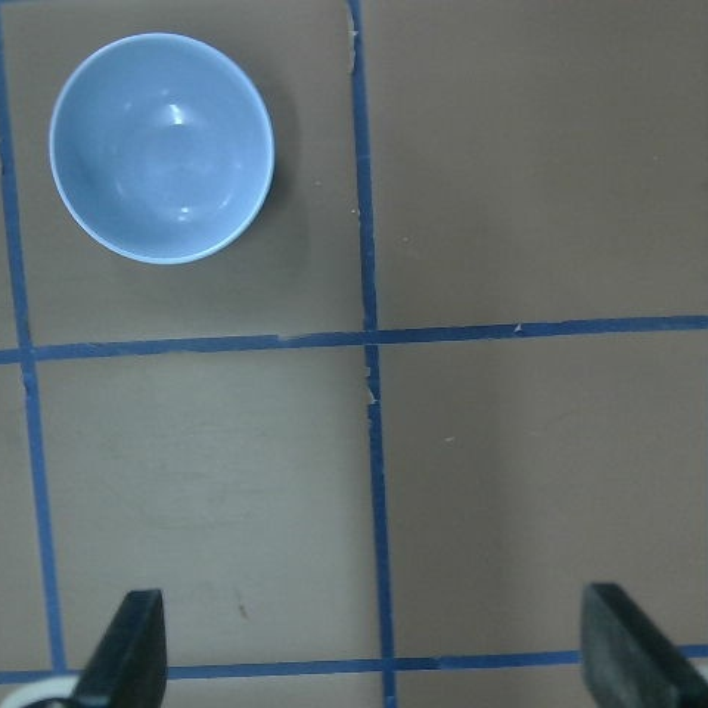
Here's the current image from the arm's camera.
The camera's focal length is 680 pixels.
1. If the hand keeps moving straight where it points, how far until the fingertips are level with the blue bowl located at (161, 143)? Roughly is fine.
31cm
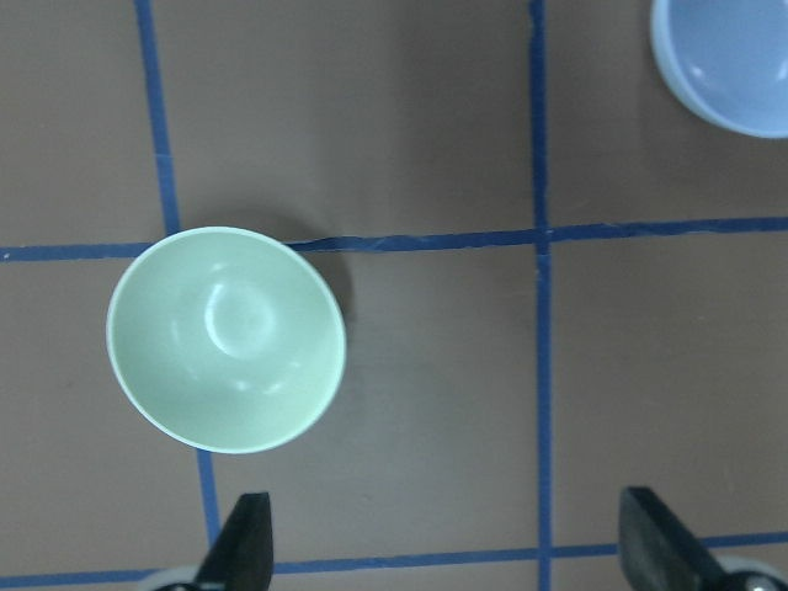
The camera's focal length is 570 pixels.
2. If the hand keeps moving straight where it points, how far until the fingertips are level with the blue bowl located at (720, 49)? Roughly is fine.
22cm
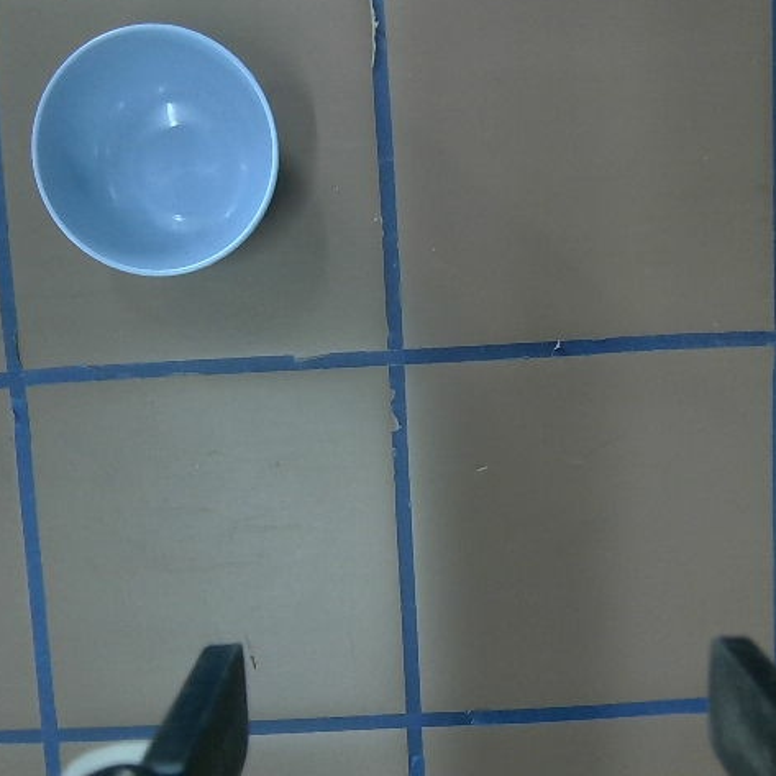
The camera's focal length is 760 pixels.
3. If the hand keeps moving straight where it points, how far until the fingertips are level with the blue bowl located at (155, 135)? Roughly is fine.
32cm
